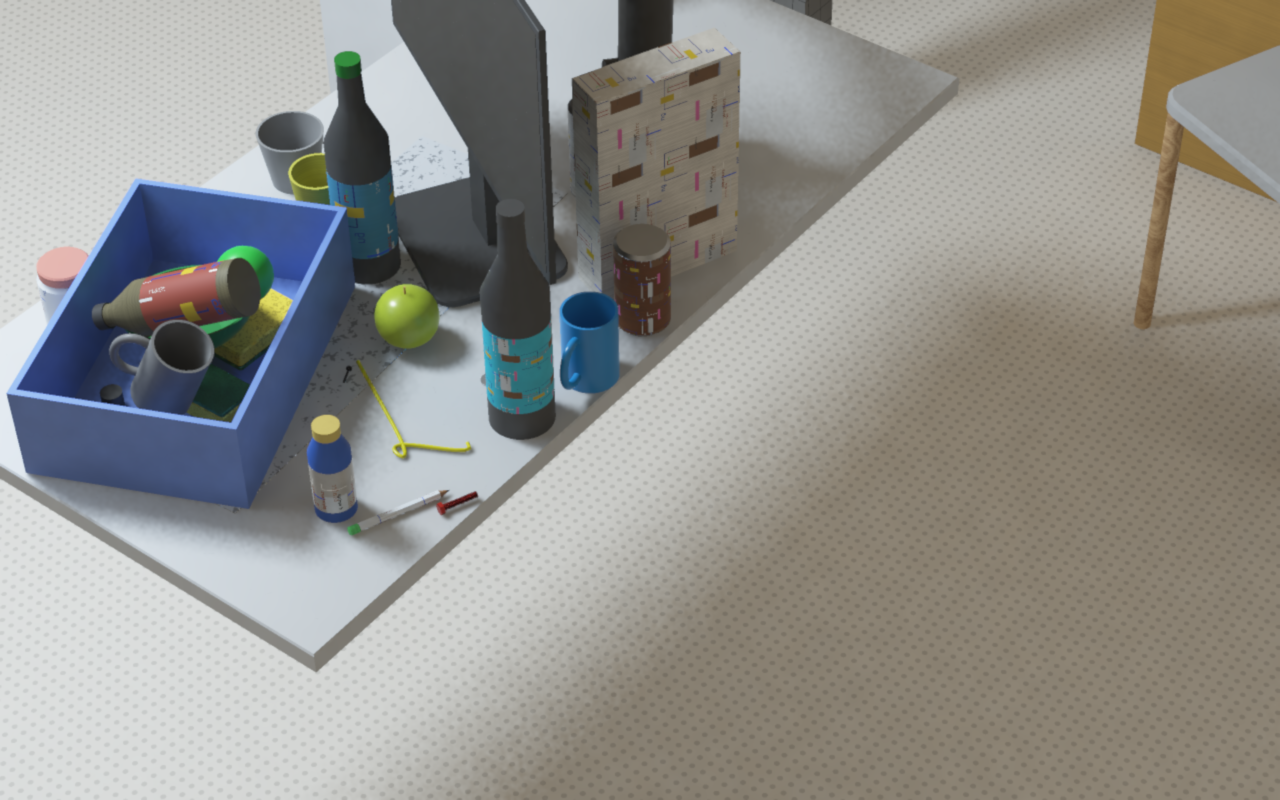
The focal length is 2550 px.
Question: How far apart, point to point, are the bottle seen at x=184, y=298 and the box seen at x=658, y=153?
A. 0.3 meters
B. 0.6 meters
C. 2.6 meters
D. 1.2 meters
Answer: B

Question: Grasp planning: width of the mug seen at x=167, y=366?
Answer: 0.1 meters

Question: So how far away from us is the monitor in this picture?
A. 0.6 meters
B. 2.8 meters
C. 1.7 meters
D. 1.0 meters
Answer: B

